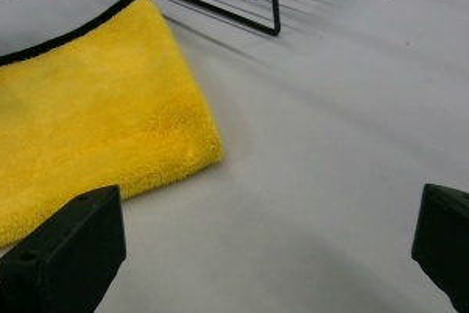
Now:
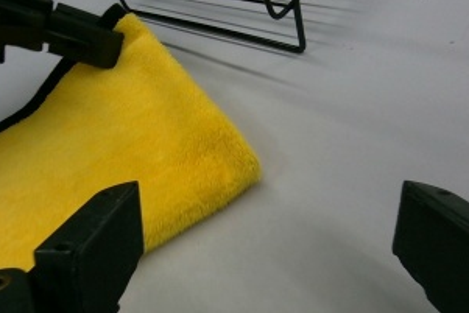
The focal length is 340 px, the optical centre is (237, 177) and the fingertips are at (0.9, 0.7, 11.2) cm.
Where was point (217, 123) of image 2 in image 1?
[192, 100]
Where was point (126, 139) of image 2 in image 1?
[106, 96]
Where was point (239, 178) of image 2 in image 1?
[199, 154]
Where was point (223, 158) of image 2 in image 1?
[191, 133]
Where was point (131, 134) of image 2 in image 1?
[111, 93]
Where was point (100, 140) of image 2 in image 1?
[82, 95]
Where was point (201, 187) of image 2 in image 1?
[164, 156]
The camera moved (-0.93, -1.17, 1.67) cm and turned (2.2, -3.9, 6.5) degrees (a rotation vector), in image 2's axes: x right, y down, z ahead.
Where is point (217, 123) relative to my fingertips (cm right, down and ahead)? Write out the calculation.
In image 1: (192, 100)
Lens distortion: small
Corrected for the turn = (192, 100) rotated by (-2.2, 3.9, -6.5) degrees = (208, 118)
Shift in x = 208 - 217 = -9 px, too small to triangulate
Depth ≈ 16.7 cm
Right of the camera = (x - centre x) * depth / focal length = (217 - 237) * 16.7 / 340 = -1.0 cm
Down from the camera = (y - centre y) * depth / focal length = (123 - 177) * 16.7 / 340 = -2.7 cm
From the fingertips = (right, down, depth) - fingertips = (-1.0, -2.7, 16.7) - (0.9, 0.7, 11.2) = (-1.9, -3.4, 5.5) cm
Between the fingers? no
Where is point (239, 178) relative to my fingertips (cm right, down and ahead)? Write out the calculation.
In image 1: (199, 154)
Lens distortion: small
Corrected for the turn = (199, 154) rotated by (-2.2, 3.9, -6.5) degrees = (221, 170)
Shift in x = 221 - 239 = -18 px
Pixels from centre = 221 - 237 = -16 px
Depth = (focal length * move right - pixels from centre * move ahead) / shift = (340 * (-0.93) - (-16) * 1.67) / (-18) = (-316.2 - (-26.72)) / (-18) = -289.48 / (-18) = 16.1 cm
Right of the camera = (x - centre x) * depth / focal length = (239 - 237) * 16.1 / 340 = 0.1 cm
Down from the camera = (y - centre y) * depth / focal length = (178 - 177) * 16.1 / 340 = 0.0 cm
From the fingertips = (right, down, depth) - fingertips = (0.1, 0.0, 16.1) - (0.9, 0.7, 11.2) = (-0.8, -0.7, 4.9) cm
Between the fingers? no
